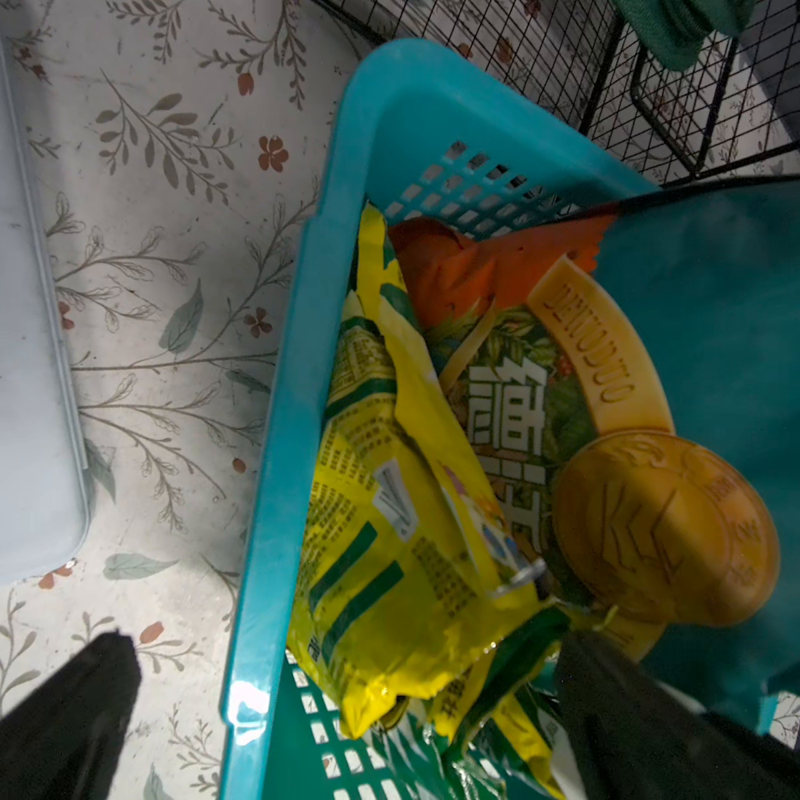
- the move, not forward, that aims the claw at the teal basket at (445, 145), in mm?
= 39 right; 91 up
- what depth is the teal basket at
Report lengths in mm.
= 166
